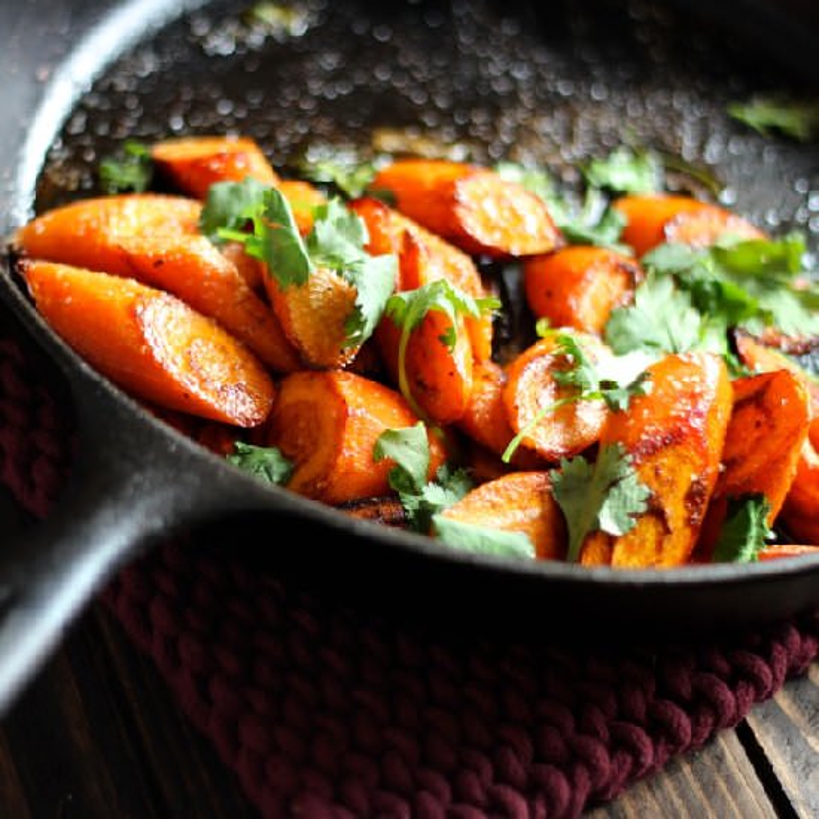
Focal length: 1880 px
**I want to know how far the charred carrot piece at (160,259) is from the cilantro leaf at (599,495). Answer in cm. Use a full sentence.**
Going straight from the charred carrot piece at (160,259) to the cilantro leaf at (599,495) covers 11.4 cm.

**Which one's nearer, the charred carrot piece at (160,259) or pixel (504,587)? Use a full sentence.**
Looking at the charred carrot piece at (160,259) and pixel (504,587), what sits nearer the lens is pixel (504,587).

**distance from camera to the cilantro sprig at (306,253) (cm)? Use a full sentence.**
In this image, the depth of the cilantro sprig at (306,253) is roughly 40.9 cm.

**Compare pixel (492,262) with the cilantro leaf at (599,495): which one is closer to the camera? Use a full sentence.**
Looking at pixel (492,262) and the cilantro leaf at (599,495), the camera sits closer to the cilantro leaf at (599,495).

**how far away is pixel (432,110) from the camera in this shot
Answer in cm. Tell me briefly.**
The camera is separated from pixel (432,110) by 53.2 cm.

**Between the cilantro sprig at (306,253) and pixel (432,110), what's the distance (cm)? Use a full sentence.**
The actual distance between the cilantro sprig at (306,253) and pixel (432,110) is close to 13.7 cm.

**How far off is pixel (6,679) from whoever took this picture (cm)? Use a full sentence.**
In this image, the depth of pixel (6,679) is roughly 32.5 cm.

